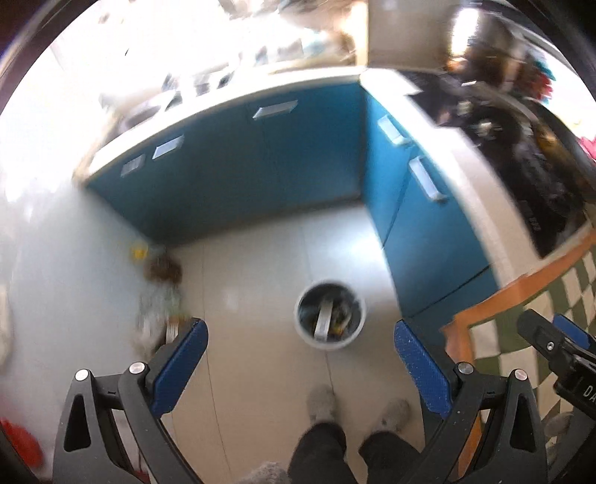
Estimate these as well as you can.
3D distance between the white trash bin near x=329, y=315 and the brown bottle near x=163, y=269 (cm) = 89
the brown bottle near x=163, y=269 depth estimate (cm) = 107
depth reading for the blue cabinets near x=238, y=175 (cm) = 90
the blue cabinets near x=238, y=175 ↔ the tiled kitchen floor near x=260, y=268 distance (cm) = 48
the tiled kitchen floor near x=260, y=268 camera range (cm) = 114
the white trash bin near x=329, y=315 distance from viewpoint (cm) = 82
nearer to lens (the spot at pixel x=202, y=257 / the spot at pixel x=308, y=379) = spot at pixel x=308, y=379
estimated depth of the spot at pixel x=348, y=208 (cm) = 121
